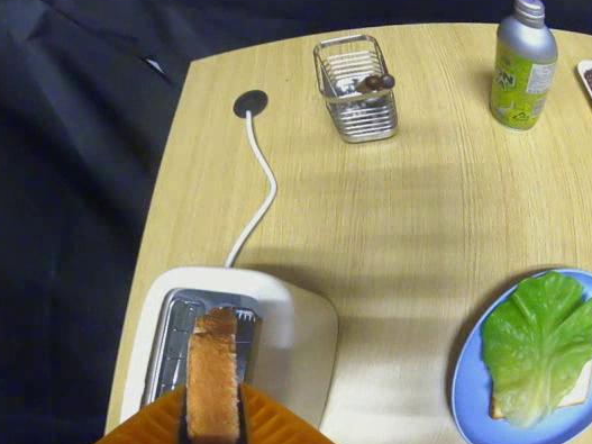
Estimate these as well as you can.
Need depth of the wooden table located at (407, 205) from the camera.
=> 38.0 cm
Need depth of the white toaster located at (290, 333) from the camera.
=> 21.4 cm
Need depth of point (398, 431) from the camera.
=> 29.1 cm
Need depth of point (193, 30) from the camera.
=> 70.6 cm
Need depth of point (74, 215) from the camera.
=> 66.7 cm
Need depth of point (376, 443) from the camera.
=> 29.1 cm
